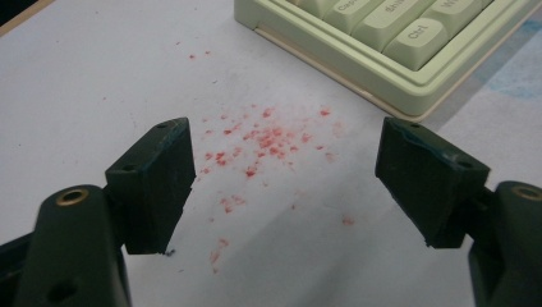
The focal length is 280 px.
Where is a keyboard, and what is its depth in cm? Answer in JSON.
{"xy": [399, 47], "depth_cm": 12.0}
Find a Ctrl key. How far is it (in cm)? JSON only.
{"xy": [422, 39], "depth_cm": 11.7}
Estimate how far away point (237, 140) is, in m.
0.154
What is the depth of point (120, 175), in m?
0.070
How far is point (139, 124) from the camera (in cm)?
17.9
